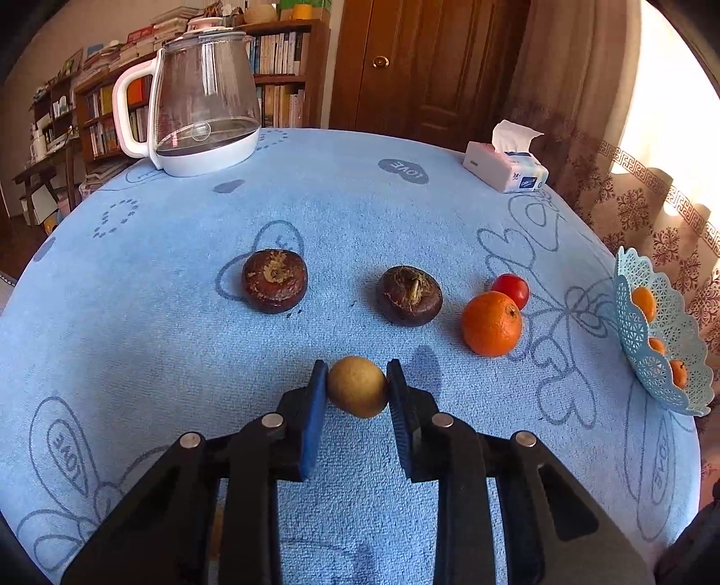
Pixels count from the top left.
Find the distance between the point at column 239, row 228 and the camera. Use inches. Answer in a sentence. The point at column 239, row 228 lies at roughly 8.0 inches from the camera.
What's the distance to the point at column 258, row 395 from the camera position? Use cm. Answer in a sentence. From where the picture was taken, the point at column 258, row 395 is about 12.3 centimetres away.
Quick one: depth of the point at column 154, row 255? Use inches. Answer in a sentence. Along the camera's viewing axis, the point at column 154, row 255 is 6.7 inches out.
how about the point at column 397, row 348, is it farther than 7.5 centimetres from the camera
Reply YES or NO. YES
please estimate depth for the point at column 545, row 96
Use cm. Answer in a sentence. Looking through the camera, the point at column 545, row 96 is about 62.1 centimetres away.
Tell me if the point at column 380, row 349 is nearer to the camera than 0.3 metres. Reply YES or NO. YES
